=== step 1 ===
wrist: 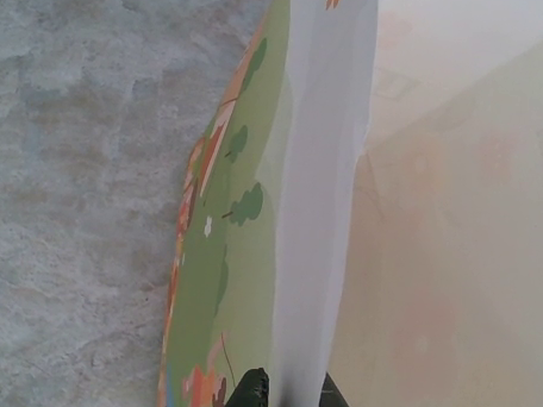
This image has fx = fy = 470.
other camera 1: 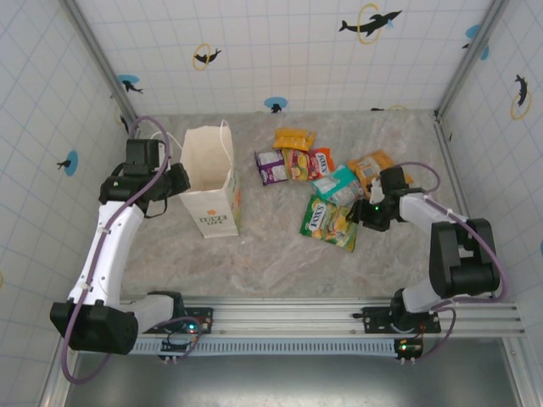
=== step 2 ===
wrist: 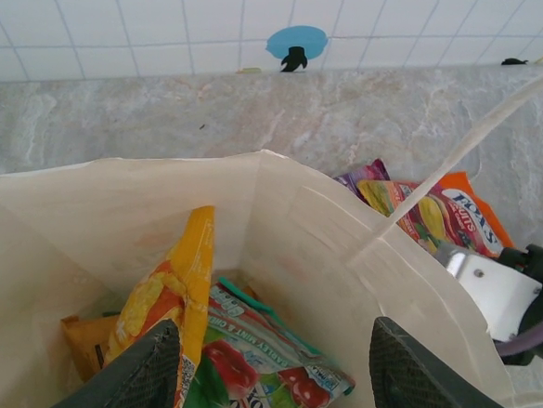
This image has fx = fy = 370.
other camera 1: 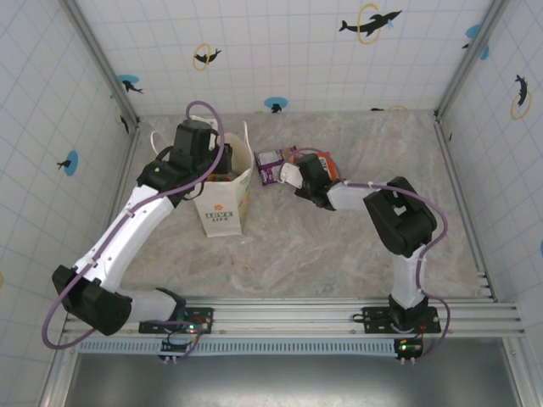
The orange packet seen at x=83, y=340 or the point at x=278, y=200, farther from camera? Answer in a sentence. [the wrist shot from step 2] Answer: Of the two, the orange packet seen at x=83, y=340 and the point at x=278, y=200, the farther is the orange packet seen at x=83, y=340.
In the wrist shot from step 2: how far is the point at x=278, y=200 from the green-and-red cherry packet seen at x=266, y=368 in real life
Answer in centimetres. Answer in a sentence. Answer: The vector from the green-and-red cherry packet seen at x=266, y=368 to the point at x=278, y=200 has a length of 10.9 centimetres.
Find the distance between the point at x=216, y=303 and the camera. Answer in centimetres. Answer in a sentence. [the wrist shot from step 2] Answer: Measured from the camera, the point at x=216, y=303 is 26.0 centimetres away.
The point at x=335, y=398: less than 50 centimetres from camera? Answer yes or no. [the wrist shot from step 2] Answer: Yes.
